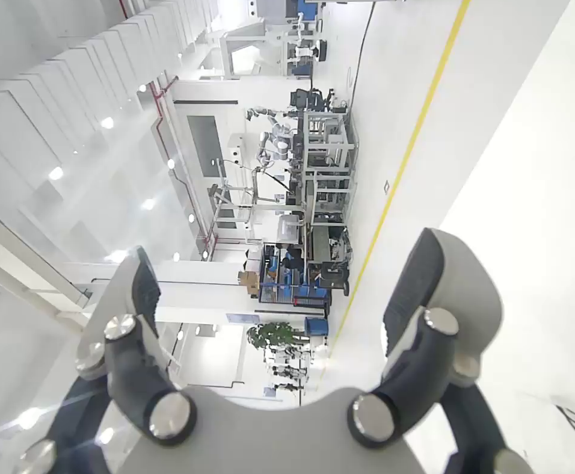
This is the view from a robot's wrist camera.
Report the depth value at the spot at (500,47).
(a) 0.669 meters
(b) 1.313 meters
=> (b)
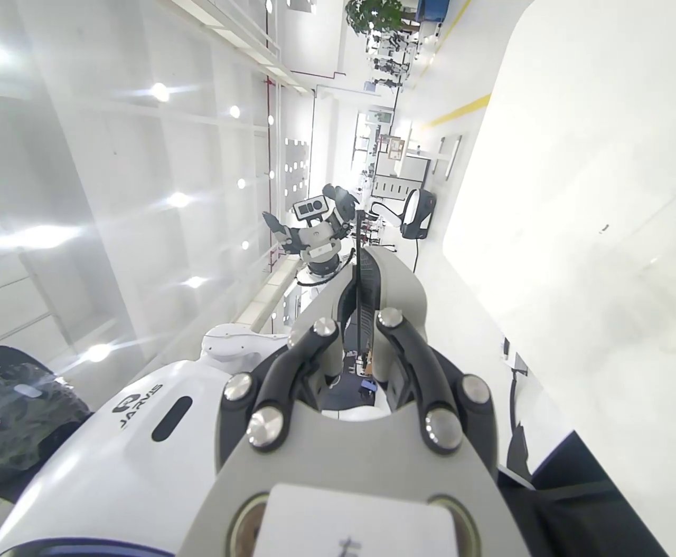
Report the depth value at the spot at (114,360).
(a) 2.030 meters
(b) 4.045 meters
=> (b)
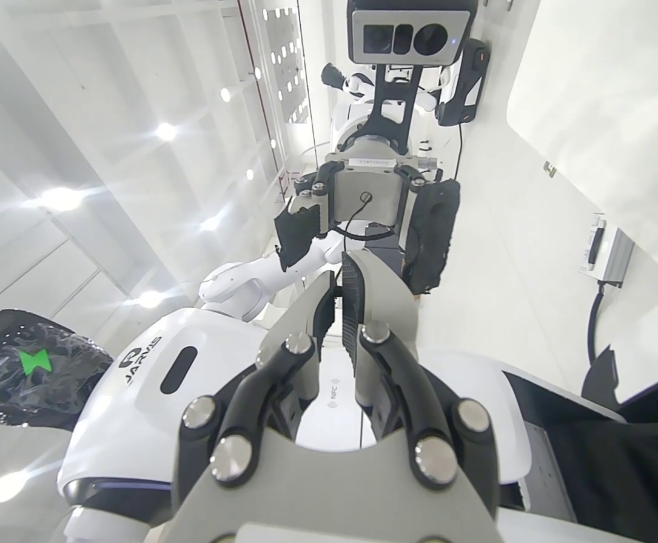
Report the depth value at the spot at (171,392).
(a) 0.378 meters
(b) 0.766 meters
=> (a)
